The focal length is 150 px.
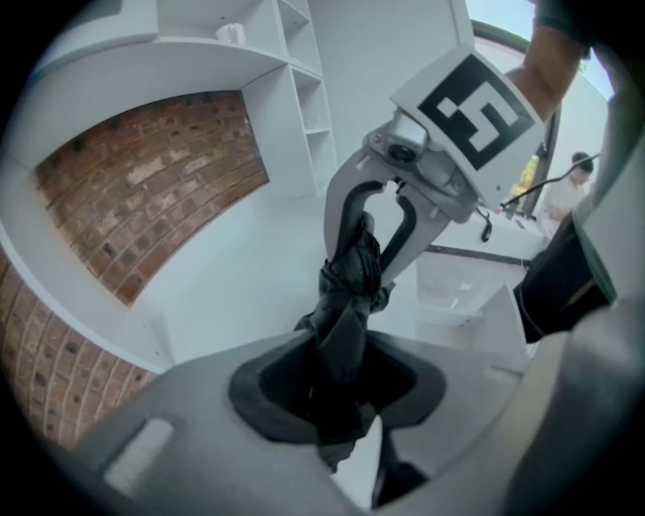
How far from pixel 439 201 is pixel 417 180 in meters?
0.024

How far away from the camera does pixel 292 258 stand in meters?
0.374

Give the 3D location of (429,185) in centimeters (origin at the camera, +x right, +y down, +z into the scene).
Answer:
(7.9, -5.6, 10.0)

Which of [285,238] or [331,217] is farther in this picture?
[285,238]

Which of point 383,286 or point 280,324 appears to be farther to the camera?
point 280,324

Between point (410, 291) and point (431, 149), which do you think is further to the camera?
point (410, 291)

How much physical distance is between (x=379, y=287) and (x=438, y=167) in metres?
0.111

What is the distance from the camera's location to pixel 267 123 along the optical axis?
1.430 feet

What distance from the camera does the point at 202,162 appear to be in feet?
1.281

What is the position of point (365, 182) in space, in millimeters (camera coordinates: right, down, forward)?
(32, -65, 123)

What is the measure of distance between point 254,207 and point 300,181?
0.707ft

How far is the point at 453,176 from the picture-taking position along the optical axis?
3.33 inches

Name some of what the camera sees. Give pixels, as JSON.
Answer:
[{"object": "umbrella", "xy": [348, 303]}, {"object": "brick wall", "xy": [152, 203]}]

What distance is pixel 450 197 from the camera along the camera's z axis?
0.315ft

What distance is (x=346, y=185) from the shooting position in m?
0.132

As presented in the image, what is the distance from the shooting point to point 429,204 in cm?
10.8

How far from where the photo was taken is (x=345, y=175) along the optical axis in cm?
12.9

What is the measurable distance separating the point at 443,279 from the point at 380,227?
112.1cm
